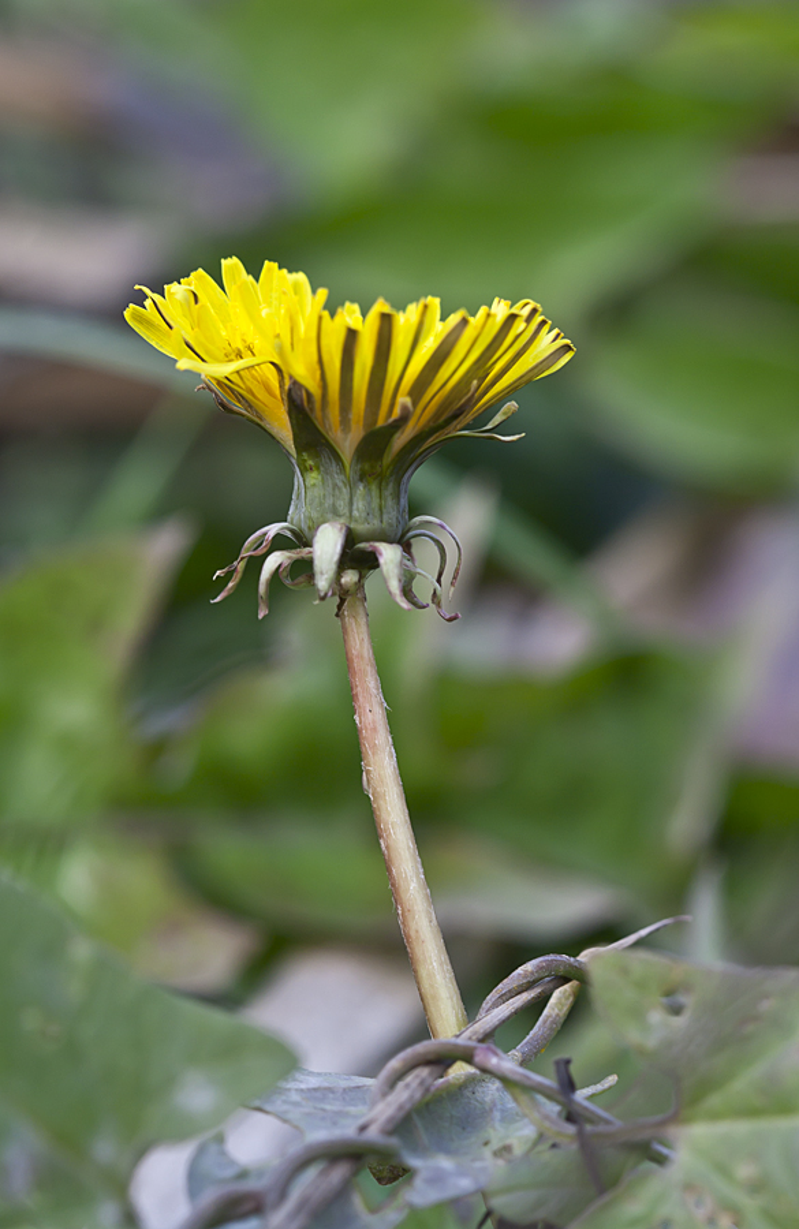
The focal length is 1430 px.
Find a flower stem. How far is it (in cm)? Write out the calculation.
Position in the image: (396, 821)
Edge pixels: (343, 575), (445, 1034)
Apparent span = sqrt((445 - 343)^2 + (1034 - 575)^2) = 470 px
Actual span: about 3.9 cm
Distance = focal length * actual span / apparent span = 1430 * 3.9 / 470 = 11.9 cm
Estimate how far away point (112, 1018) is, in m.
0.112
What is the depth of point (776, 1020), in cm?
11.3
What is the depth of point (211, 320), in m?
0.120
